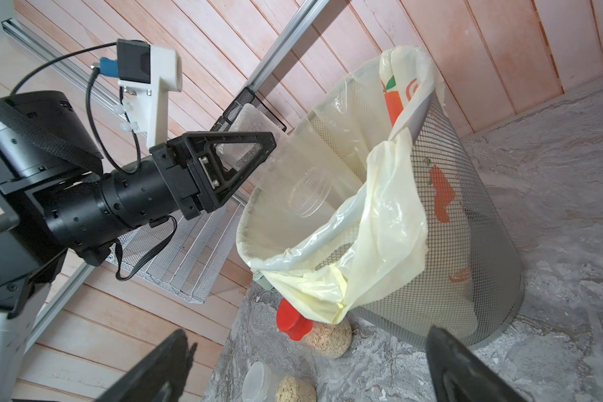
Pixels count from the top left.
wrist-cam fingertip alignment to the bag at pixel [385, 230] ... right 4.3 cm; up 0.8 cm
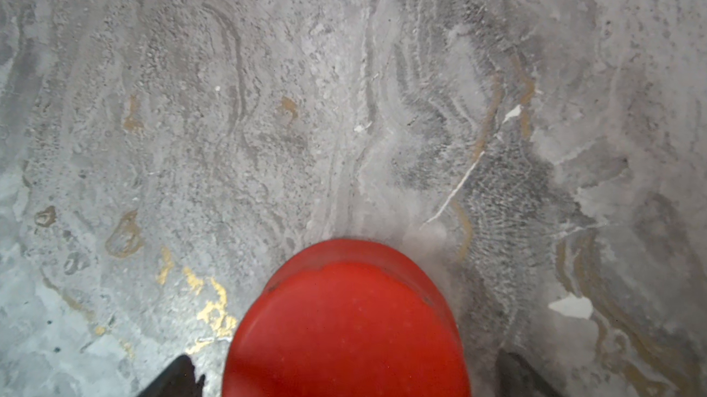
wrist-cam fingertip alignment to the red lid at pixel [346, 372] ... left 0.2 cm; up 0.8 cm
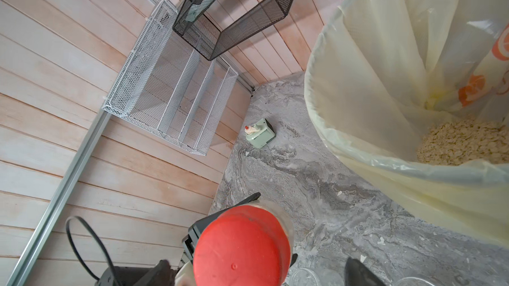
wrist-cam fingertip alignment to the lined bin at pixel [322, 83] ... right 7.5 cm; up 6.5 cm
